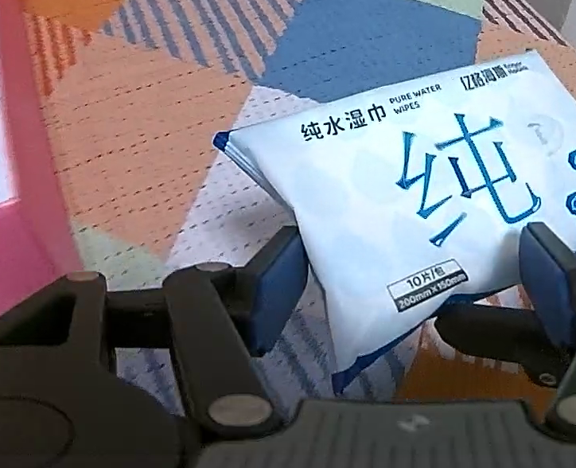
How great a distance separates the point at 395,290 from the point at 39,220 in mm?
120

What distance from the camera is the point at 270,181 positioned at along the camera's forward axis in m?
0.170

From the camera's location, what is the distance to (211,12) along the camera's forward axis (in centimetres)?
37.0

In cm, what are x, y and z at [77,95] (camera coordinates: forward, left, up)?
(33.0, 12.7, 7.5)

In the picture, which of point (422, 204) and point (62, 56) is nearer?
point (422, 204)

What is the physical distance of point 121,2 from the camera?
0.374 m

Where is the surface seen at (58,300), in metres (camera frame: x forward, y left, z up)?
(0.093, 0.038, -0.012)

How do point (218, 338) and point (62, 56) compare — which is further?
point (62, 56)

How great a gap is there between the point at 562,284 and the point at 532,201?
0.070 metres

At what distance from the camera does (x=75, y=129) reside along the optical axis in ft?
1.041

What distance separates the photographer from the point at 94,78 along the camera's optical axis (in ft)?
1.105

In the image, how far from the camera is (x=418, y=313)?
0.159m

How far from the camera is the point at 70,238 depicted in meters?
0.266

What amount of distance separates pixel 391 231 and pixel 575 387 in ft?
0.343

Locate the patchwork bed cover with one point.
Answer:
[149,118]

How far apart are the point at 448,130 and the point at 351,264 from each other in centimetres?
5.6

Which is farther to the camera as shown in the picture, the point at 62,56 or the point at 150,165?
the point at 62,56

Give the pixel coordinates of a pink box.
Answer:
[30,103]

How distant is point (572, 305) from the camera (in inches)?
3.89
